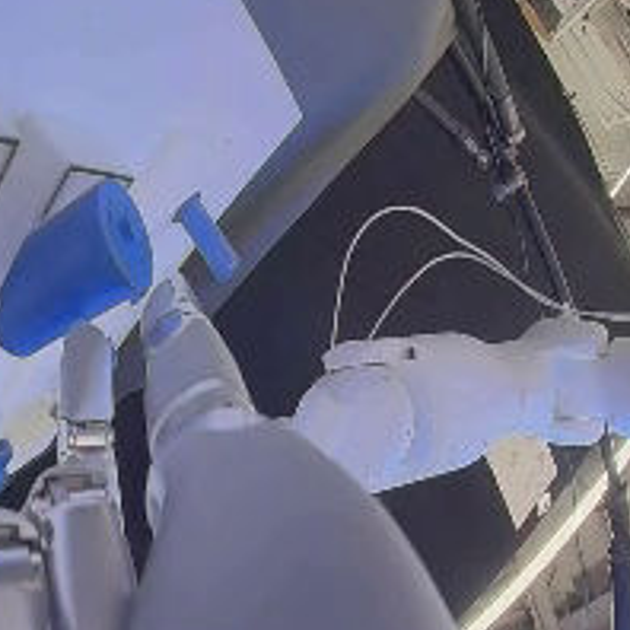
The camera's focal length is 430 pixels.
Q1. Depth to the spot at pixel [450, 571], please. No need to be exact.
A1. 43 inches

Q2. Depth to the spot at pixel [453, 287], please. No need to be exact.
A2. 28 inches

Q3. Depth to the spot at pixel [97, 71], please. No need to be exact.
A3. 4 inches

Q4. Depth to the spot at pixel [424, 265], please. No need to be exact.
A4. 28 inches

Q5. Depth to the spot at pixel [380, 246], please. No need to be exact.
A5. 28 inches

Q6. Depth to the spot at pixel [507, 147], please. No need to be exact.
A6. 26 inches

